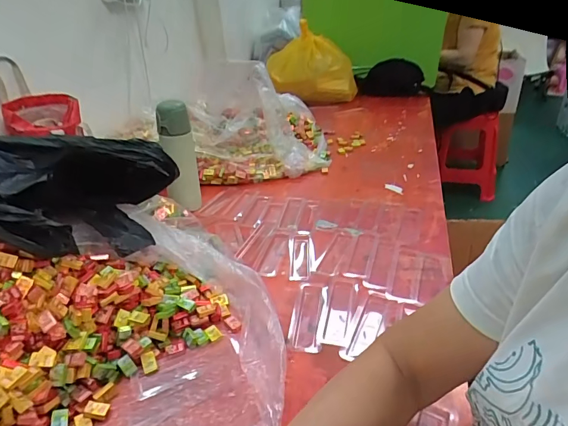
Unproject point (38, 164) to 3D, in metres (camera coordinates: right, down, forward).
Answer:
(-0.368, -0.073, 0.593)

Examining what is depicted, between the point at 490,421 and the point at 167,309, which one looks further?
the point at 167,309

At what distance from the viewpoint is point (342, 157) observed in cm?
110.1

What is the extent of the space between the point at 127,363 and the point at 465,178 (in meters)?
2.009

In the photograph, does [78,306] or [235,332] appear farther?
[235,332]

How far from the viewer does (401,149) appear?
1.141 m

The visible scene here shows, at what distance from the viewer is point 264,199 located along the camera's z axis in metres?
0.898

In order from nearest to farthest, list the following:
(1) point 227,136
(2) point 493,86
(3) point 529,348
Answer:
(3) point 529,348, (1) point 227,136, (2) point 493,86

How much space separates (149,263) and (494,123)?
195.5 cm

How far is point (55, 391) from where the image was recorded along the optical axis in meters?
0.460

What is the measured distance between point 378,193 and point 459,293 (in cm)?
59.0

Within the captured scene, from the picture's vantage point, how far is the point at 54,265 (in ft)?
1.762

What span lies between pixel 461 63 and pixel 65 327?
2.045 m

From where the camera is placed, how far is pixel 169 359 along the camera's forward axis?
52.6 centimetres

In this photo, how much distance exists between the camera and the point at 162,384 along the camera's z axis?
0.491m

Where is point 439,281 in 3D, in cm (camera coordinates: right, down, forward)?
(24.9, 11.0, 63.3)

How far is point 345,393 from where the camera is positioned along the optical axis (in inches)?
13.89

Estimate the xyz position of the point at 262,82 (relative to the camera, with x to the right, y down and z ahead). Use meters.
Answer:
(-0.060, -0.360, 1.091)

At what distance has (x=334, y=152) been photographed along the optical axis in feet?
3.709

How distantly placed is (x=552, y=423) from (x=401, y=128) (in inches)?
45.77

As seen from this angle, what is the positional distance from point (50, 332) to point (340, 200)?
603 mm

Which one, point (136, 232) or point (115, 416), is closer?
point (115, 416)

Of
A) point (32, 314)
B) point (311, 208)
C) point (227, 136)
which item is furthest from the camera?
point (227, 136)
